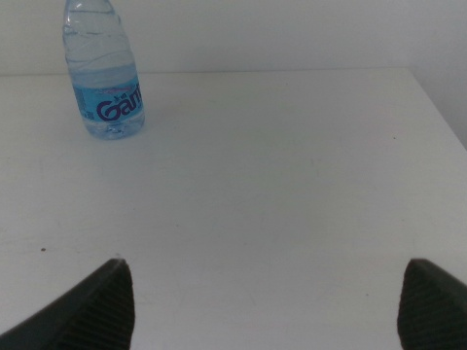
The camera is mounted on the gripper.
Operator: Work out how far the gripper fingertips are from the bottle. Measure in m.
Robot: 0.369 meters
